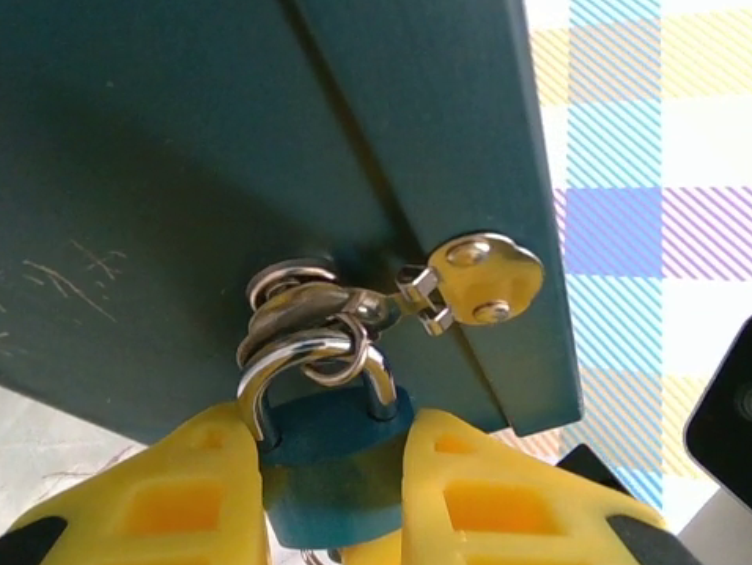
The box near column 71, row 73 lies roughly 6.6 centimeters from the fingertips.
